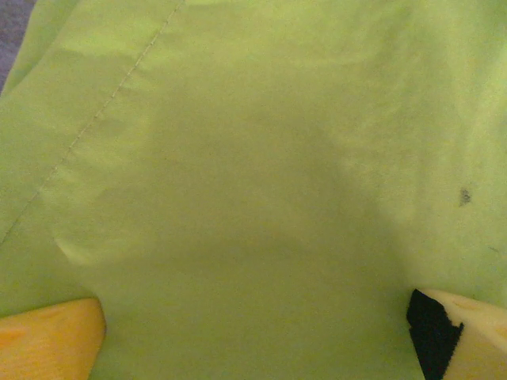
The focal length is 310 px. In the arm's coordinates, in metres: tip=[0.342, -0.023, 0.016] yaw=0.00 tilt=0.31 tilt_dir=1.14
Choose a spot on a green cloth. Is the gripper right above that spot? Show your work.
Green cloth: at (249, 173)
Where the gripper would land: (252, 299)
Error right in the picture ≈ -0.001 m
Error up in the picture ≈ 0.040 m
Picture right, in the arm's axes = (cos(yaw), sin(yaw)) = (cos(0.00), sin(0.00)) = (1.000, 0.000)
Picture up, in the arm's axes = (-sin(yaw), cos(yaw)) = (0.000, 1.000)
Move = error right × picture right + error up × picture up = -0.001 × (1.000, 0.000) + 0.040 × (0.000, 1.000) = (-0.001, 0.040) m
Goal = tip + move = (0.342, -0.023) + (-0.001, 0.040) = (0.341, 0.017) m
Length of the move = √((-0.001)² + 0.040²) = 0.040 m
Lined up (within 0.02 m)? 0.040 ≥ 0.02, so no
